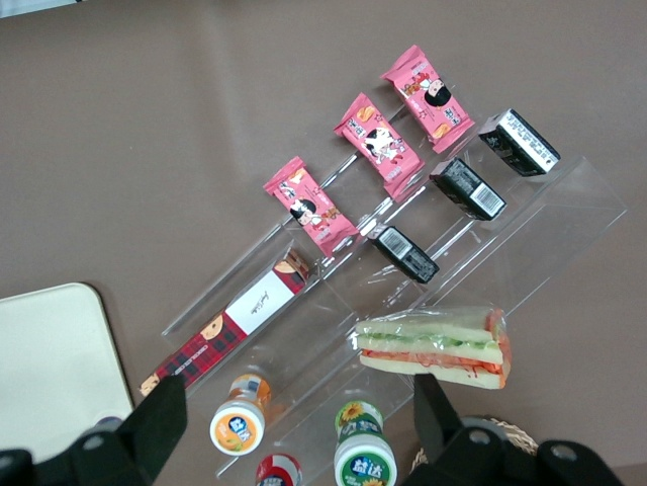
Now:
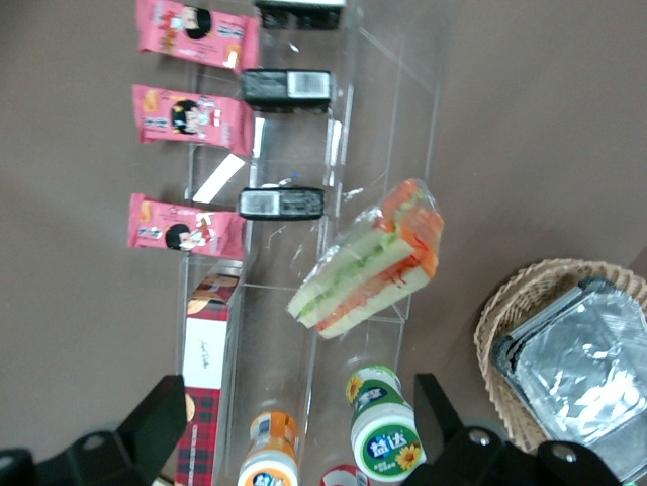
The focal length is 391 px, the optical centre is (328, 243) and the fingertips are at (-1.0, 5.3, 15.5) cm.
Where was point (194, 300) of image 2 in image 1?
[286, 262]
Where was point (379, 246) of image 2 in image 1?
[482, 343]
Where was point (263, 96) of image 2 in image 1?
[455, 183]
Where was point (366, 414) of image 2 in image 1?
[365, 437]
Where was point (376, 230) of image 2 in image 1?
[487, 333]
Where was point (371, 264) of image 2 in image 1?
[463, 348]
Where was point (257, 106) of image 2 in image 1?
[440, 182]
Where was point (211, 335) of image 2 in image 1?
[276, 296]
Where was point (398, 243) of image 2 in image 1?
[496, 351]
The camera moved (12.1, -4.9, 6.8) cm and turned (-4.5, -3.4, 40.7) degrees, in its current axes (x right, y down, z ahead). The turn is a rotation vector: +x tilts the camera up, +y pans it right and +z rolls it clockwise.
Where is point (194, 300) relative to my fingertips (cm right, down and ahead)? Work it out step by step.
In image 1: (286, 262)
Lens distortion: small
Corrected for the turn = (286, 262) rotated by (4.5, 3.4, -40.7) degrees = (320, 249)
Parallax in x = 320 − 194 = 126 px
Pixels from centre = 320 − 328 = -8 px
Depth = (focal length × move right − pixels from centre × move ahead) ÷ parallax = (391 × 12.1 − (-8) × 6.8) ÷ 126 = (4731.1 − (-54.4)) ÷ 126 = 4785.5 ÷ 126 = 38.0 cm
Right of the camera = (x − centre x) × depth ÷ focal length = (194 − 328) × 38.0 ÷ 391 = -13.0 cm
Down from the camera = (y − centre y) × depth ÷ focal length = (300 − 243) × 38.0 ÷ 391 = 5.5 cm
From the fingertips = (right, down, depth) − fingertips = (-13.0, 5.5, 38.0) − (-1.0, 5.3, 15.5) = (-12.0, 0.2, 22.5) cm
Between the fingers? no
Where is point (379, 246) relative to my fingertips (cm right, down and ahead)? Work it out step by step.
In image 1: (482, 343)
Lens distortion: small
Corrected for the turn = (482, 343) rotated by (4.5, 3.4, -40.7) degrees = (525, 181)
Parallax in x = 525 − 379 = 146 px
Pixels from centre = 525 − 328 = 197 px
Depth = (focal length × move right − pixels from centre × move ahead) ÷ parallax = (391 × 12.1 − 197 × 6.8) ÷ 146 = (4731.1 − 1339.6) ÷ 146 = 3391.5 ÷ 146 = 23.2 cm
Right of the camera = (x − centre x) × depth ÷ focal length = (379 − 328) × 23.2 ÷ 391 = 3.0 cm
Down from the camera = (y − centre y) × depth ÷ focal length = (246 − 243) × 23.2 ÷ 391 = 0.2 cm
From the fingertips = (right, down, depth) − fingertips = (3.0, 0.2, 23.2) − (-1.0, 5.3, 15.5) = (4.0, -5.1, 7.7) cm
Between the fingers? no
